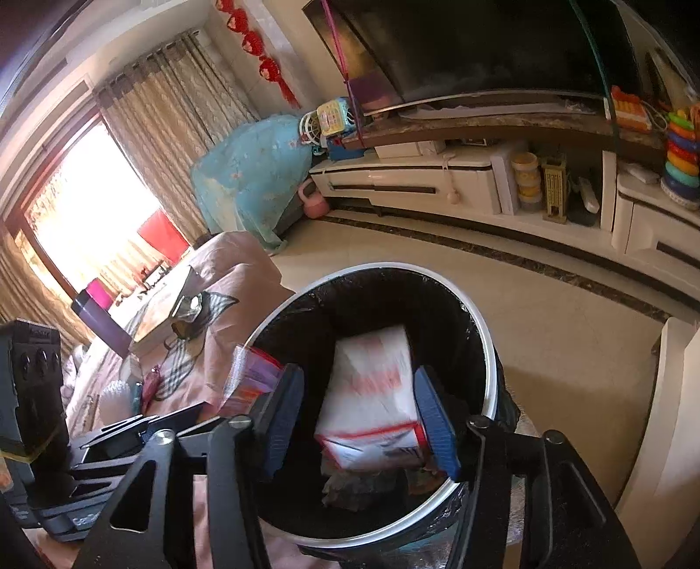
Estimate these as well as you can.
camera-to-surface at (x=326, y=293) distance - 0.24 m.
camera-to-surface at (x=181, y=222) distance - 1.93 m.
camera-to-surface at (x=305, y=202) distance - 1.59 m.
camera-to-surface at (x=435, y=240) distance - 1.02 m.
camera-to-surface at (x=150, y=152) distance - 1.51 m.
